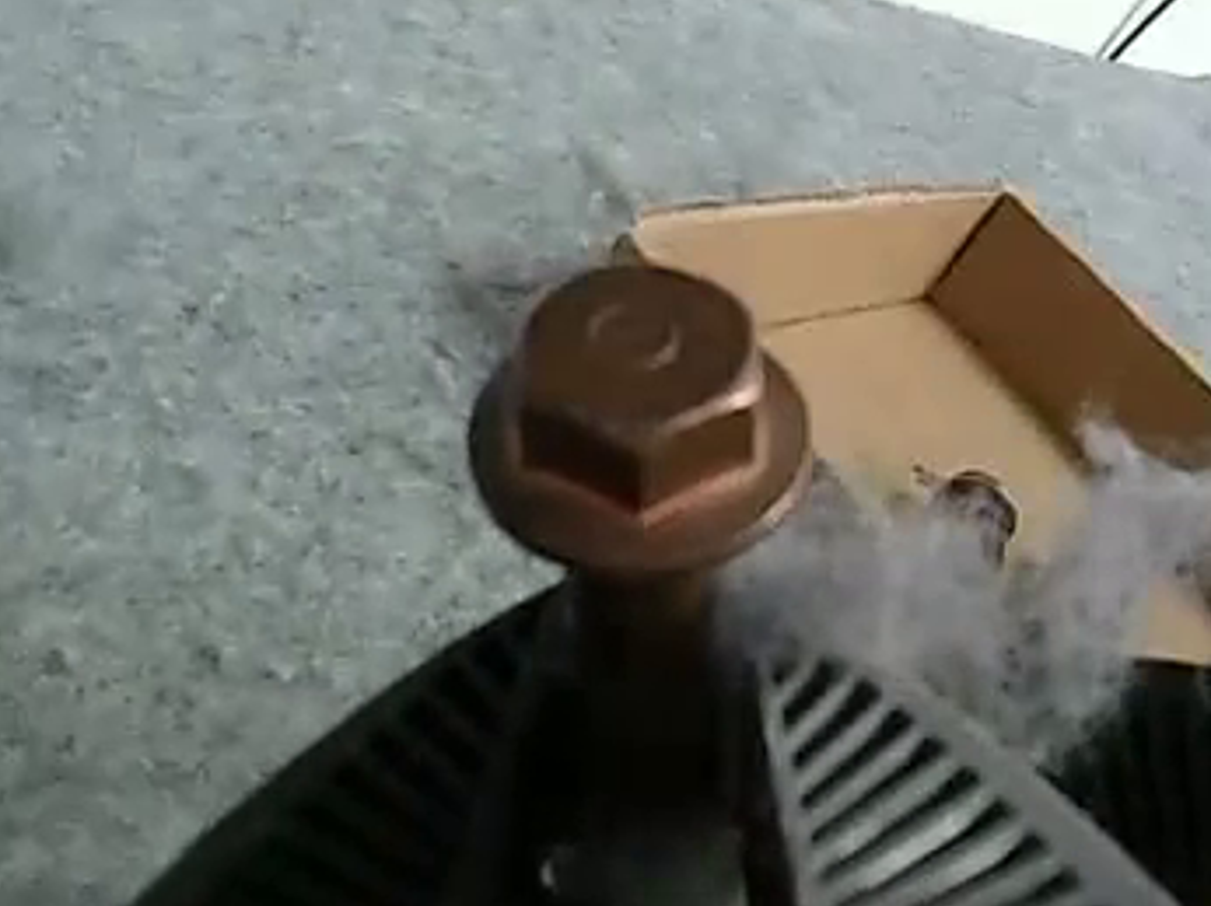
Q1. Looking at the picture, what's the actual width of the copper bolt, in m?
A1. 0.02 m

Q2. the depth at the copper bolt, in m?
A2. 0.10 m

